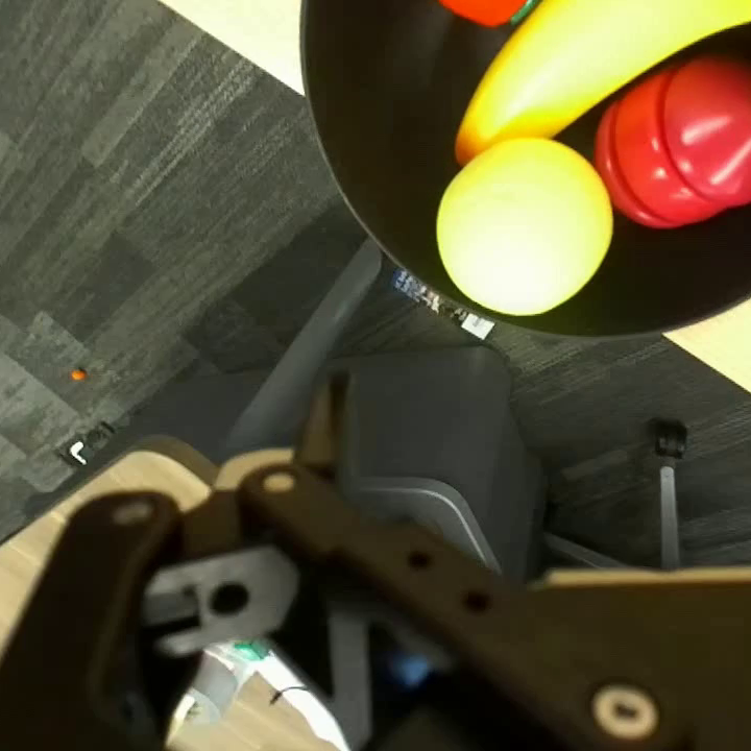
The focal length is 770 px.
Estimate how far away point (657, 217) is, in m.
0.277
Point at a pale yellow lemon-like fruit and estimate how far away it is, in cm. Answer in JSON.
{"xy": [524, 226], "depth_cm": 26.0}
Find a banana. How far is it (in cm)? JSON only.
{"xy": [601, 58], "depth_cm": 24.4}
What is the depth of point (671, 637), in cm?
8.5
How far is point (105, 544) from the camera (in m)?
0.097
